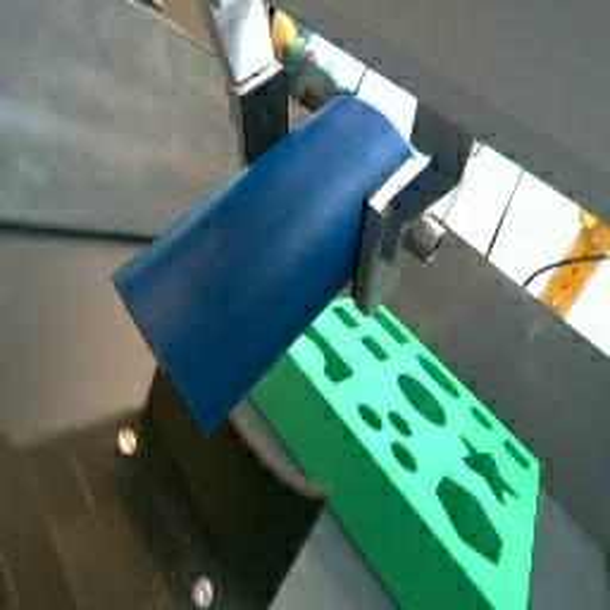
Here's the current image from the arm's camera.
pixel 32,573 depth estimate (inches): 5.4
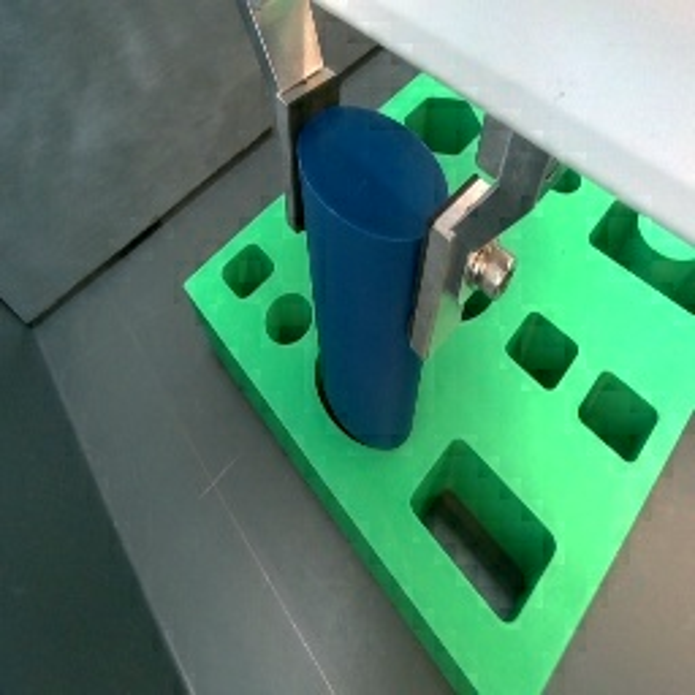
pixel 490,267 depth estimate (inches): 4.6
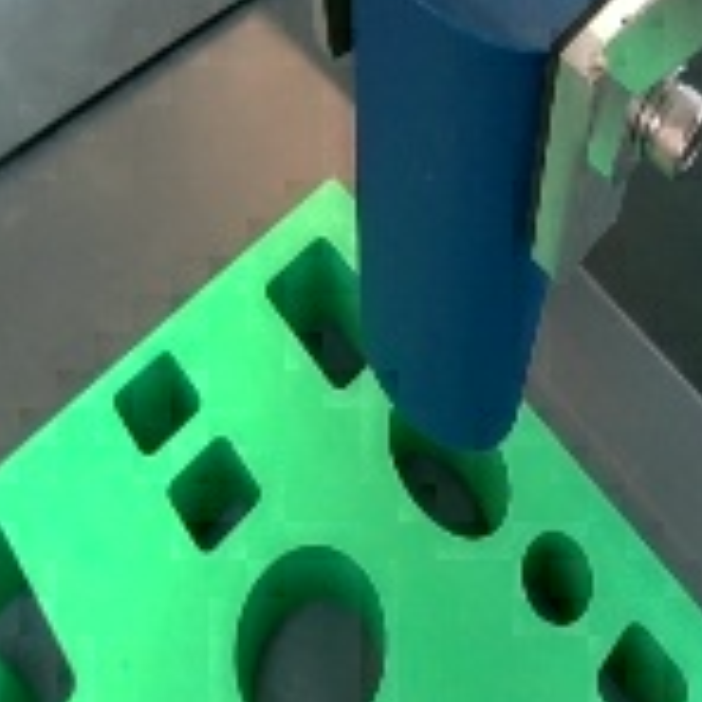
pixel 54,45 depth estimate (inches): 16.5
